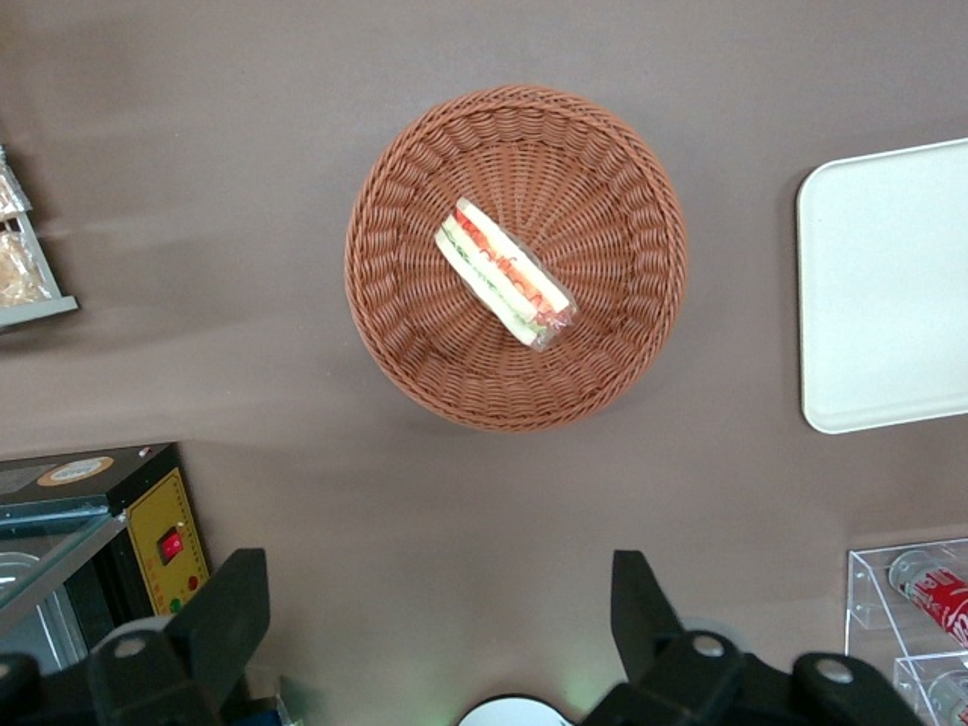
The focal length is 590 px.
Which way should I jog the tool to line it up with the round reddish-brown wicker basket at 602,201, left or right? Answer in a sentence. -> To center on the round reddish-brown wicker basket at 602,201, the arm must translate right.
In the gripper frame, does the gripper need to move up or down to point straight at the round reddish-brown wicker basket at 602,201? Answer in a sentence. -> For pointing at the round reddish-brown wicker basket at 602,201, the required vertical shift in the gripper's frame is up.
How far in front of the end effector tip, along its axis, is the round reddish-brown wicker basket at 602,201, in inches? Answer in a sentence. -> The forward distance from the fingertips along the gripper's axis to the round reddish-brown wicker basket at 602,201 is 15.4 inches.
